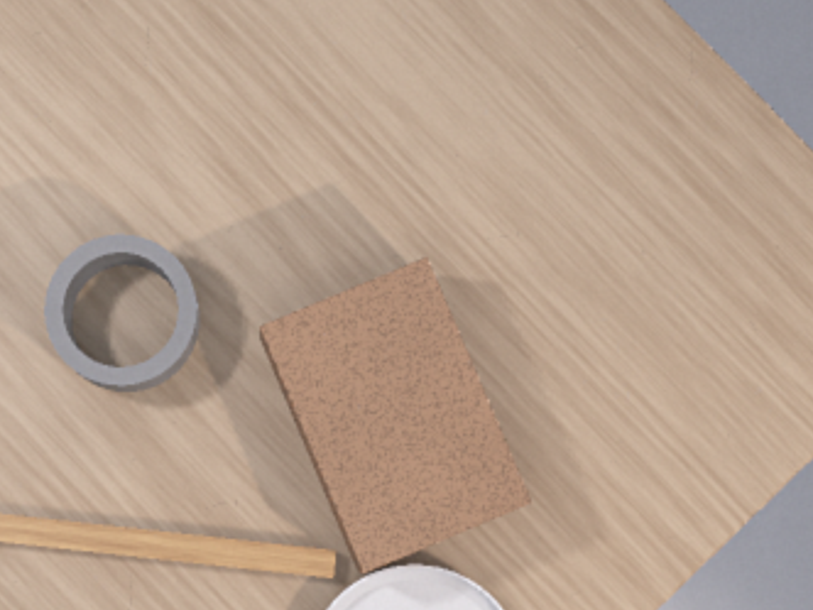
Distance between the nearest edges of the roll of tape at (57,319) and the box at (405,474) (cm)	4.2
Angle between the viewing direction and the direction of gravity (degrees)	10
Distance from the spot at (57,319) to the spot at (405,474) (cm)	24.9
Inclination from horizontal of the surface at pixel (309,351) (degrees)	0
